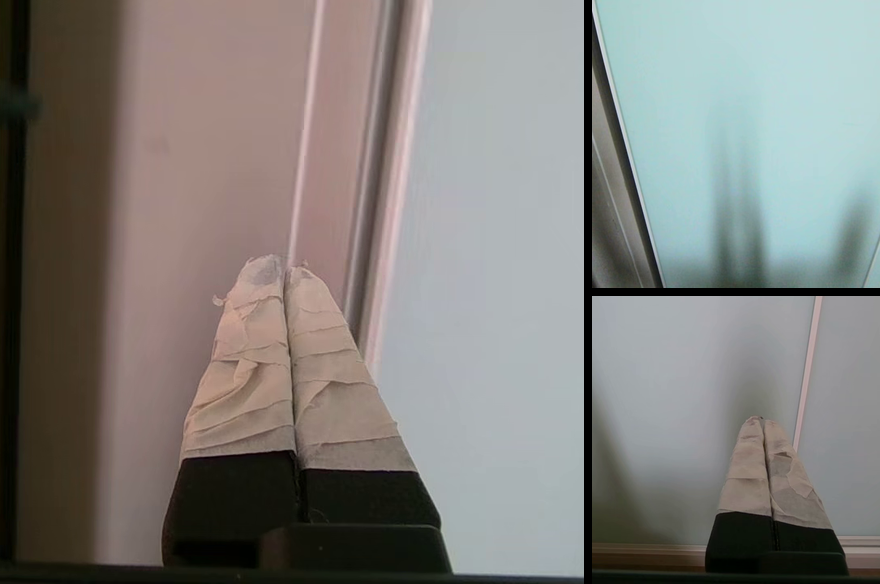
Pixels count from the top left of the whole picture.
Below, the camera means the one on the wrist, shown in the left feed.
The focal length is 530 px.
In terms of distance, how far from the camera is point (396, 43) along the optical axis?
35.9 centimetres

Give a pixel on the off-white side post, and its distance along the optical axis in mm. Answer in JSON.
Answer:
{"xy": [195, 162], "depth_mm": 373}

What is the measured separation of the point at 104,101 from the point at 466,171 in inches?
10.77

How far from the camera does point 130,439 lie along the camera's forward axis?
41.9 cm

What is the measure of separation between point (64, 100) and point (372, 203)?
0.809 feet

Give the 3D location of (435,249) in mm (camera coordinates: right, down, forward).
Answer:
(107, -32, 412)

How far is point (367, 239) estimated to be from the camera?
384 mm

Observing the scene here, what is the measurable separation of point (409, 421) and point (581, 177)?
22.3 cm

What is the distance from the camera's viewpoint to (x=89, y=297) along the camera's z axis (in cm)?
40.9

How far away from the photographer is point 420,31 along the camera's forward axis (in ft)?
1.200

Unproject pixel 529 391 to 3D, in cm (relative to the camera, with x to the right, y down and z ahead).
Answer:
(18.3, 7.7, 43.0)

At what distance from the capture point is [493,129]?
40.0 centimetres

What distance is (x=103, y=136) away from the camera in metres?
0.385

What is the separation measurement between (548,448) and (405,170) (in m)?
0.250

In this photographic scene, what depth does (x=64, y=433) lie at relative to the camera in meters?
0.436
